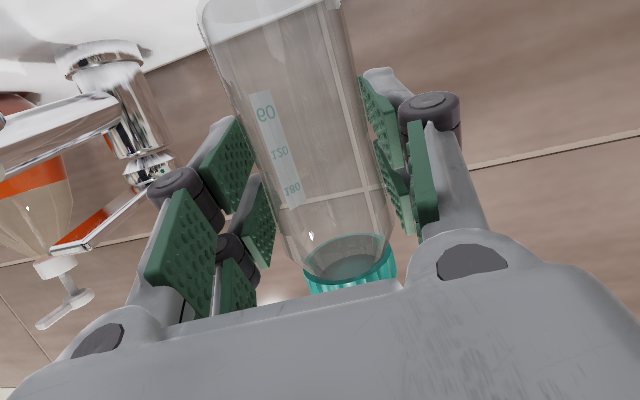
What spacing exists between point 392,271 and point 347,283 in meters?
0.025

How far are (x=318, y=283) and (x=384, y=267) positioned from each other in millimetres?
30

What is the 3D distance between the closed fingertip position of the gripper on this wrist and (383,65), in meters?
0.167

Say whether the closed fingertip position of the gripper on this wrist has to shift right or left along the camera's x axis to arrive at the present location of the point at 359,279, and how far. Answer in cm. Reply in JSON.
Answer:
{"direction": "right", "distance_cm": 1.8}

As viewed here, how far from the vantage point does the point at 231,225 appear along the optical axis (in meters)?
0.120

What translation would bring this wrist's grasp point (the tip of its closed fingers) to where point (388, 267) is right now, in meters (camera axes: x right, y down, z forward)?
(0.033, 0.045, 0.008)

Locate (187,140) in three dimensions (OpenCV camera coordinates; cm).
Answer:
(-13.7, -6.2, 31.4)

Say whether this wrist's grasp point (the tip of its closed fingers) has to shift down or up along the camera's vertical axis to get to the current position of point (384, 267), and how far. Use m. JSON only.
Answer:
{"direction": "down", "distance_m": 0.045}

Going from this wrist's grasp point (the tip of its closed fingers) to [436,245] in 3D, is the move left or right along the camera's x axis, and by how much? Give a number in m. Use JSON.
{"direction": "right", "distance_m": 0.018}

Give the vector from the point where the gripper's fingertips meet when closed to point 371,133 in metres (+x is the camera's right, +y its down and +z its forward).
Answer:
(0.049, -0.045, 0.147)

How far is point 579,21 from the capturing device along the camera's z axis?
21.8 cm

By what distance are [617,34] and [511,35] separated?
6.9 centimetres

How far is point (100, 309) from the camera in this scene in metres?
0.448

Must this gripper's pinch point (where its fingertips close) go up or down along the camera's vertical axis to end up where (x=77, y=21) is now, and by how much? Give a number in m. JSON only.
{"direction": "up", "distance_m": 0.082}

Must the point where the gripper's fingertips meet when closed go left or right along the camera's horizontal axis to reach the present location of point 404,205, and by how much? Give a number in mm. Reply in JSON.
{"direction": "right", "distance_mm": 31}

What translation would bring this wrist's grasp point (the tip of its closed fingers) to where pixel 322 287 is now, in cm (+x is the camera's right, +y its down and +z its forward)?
(0.3, 5.3, 0.5)

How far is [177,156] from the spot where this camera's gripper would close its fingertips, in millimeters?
159

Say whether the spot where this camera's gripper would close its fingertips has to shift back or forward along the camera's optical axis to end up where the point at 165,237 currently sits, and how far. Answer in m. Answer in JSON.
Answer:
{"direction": "back", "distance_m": 0.059}

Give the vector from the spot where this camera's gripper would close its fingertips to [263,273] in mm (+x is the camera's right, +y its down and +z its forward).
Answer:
(-66, 103, 234)

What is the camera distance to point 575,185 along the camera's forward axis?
26.0 cm
